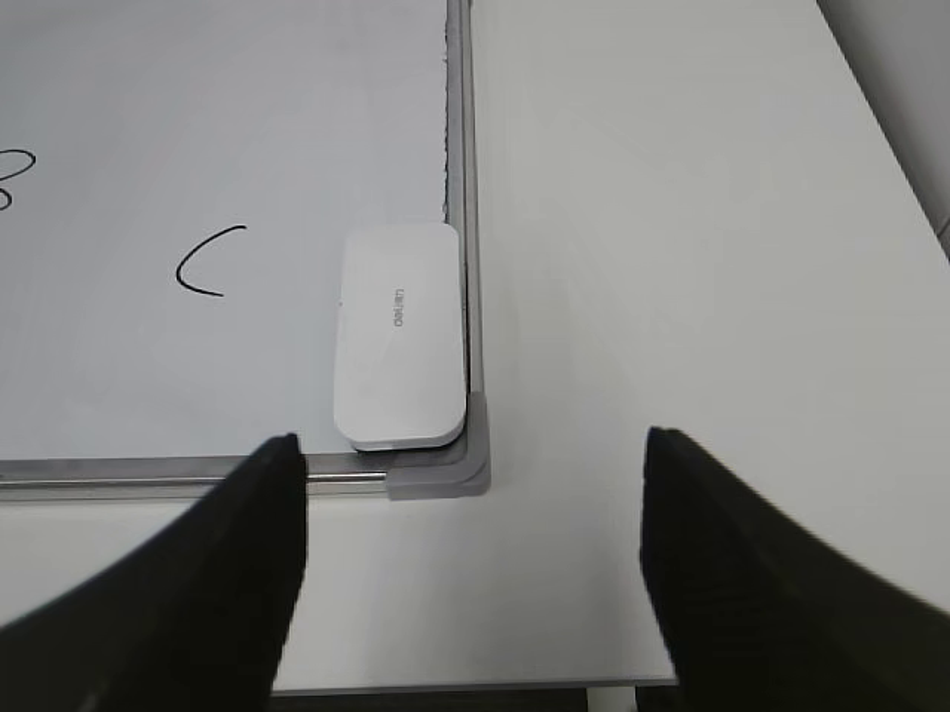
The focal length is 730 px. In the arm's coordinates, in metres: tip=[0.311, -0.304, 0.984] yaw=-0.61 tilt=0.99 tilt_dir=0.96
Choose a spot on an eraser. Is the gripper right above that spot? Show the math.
Eraser: pixel (400, 333)
Going straight down, the gripper lands at: (459, 674)
Error right in the picture ≈ -0.030 m
Error up in the picture ≈ 0.158 m
Picture right, in the arm's axes = (cos(yaw), sin(yaw)) = (cos(-0.61), sin(-0.61)) = (0.820, -0.573)
Picture up, in the arm's axes = (-sin(yaw), cos(yaw)) = (0.573, 0.820)
Move = error right · picture right + error up · picture up = -0.030 · (0.820, -0.573) + 0.158 · (0.573, 0.820) = (0.066, 0.147) m
Goal = tip + move = (0.311, -0.304) + (0.066, 0.147) = (0.377, -0.157) m
Length of the move = √(0.066² + 0.147²) = 0.161 m
Lined up (within 0.02 m)? 0.161 ≥ 0.02, so no
